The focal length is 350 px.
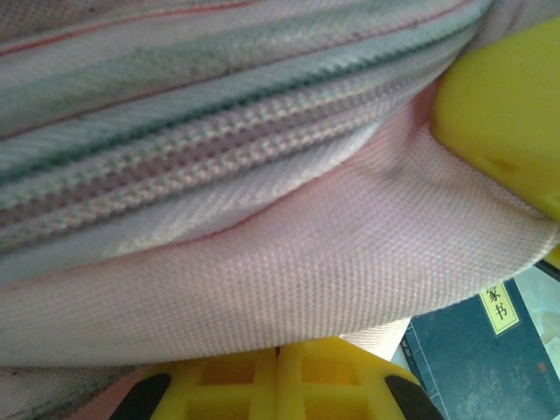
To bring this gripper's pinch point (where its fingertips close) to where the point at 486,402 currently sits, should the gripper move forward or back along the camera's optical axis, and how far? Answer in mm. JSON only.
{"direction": "forward", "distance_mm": 164}

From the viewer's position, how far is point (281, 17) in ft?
0.175

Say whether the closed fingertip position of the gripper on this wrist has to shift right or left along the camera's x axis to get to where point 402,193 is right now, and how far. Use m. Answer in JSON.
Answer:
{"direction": "right", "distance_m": 0.022}

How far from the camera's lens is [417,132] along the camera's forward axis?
0.211 feet

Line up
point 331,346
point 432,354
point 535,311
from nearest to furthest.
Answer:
point 331,346 < point 432,354 < point 535,311

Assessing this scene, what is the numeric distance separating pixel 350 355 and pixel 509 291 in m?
0.294

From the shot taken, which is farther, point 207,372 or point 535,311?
point 535,311

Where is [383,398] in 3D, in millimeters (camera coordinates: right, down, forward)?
(18, 31, 58)

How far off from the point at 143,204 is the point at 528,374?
0.349 meters

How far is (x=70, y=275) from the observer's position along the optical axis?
5.4 cm

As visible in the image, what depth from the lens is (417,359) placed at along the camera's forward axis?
0.249 metres

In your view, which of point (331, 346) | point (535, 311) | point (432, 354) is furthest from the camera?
point (535, 311)

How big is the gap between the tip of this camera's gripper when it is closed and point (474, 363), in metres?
0.244

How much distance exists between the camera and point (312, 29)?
0.177 feet

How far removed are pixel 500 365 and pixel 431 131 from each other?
29.1cm

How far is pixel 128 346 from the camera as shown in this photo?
0.189 ft

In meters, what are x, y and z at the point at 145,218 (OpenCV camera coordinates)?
(-0.020, 0.001, 0.053)

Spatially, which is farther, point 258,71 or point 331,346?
point 331,346

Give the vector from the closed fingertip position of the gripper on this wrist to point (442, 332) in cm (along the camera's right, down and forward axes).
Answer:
(12.8, 5.7, 16.7)

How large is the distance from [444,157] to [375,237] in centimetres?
2.1

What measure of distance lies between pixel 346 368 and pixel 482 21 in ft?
0.231

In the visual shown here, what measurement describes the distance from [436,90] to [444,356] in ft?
0.829

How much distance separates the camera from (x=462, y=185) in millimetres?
62

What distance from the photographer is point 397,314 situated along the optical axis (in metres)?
0.060

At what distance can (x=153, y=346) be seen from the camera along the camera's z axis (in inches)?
2.28

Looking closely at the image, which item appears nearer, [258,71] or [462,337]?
[258,71]

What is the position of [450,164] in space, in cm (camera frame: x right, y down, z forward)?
(3.2, -0.9, 6.3)
